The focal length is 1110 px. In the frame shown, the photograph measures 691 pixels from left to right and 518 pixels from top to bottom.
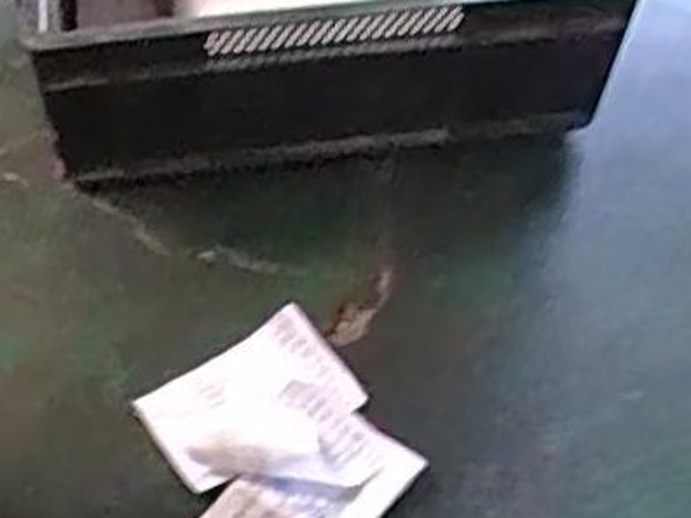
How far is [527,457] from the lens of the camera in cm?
56.4

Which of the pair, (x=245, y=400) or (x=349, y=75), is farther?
(x=349, y=75)

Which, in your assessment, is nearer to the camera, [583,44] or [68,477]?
[68,477]

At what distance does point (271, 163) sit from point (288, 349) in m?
0.137

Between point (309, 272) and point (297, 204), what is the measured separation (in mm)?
59

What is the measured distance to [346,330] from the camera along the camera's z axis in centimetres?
61.6

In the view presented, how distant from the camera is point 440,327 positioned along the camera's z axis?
2.034 feet

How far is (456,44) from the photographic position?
2.084 ft

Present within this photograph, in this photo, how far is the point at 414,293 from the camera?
641 mm

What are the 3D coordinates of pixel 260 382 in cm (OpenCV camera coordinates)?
(-4.4, 6.4, 56.9)

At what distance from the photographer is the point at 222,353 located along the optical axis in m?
0.587

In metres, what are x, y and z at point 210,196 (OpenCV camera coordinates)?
(-0.082, -0.038, 0.664)

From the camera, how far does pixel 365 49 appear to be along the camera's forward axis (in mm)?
631

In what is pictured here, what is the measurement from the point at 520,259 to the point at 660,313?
0.080m

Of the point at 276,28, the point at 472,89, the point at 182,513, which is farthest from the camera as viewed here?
the point at 472,89

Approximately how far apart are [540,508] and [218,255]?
0.743 ft

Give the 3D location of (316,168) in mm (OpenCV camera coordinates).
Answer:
(-18, -55, 683)

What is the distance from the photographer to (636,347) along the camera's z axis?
0.619m

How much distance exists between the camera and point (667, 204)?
2.287 feet

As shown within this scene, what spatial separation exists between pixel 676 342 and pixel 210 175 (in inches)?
10.93

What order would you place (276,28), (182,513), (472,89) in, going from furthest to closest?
(472,89) → (276,28) → (182,513)

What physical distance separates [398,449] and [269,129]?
211 millimetres

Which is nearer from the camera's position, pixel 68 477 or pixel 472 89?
pixel 68 477
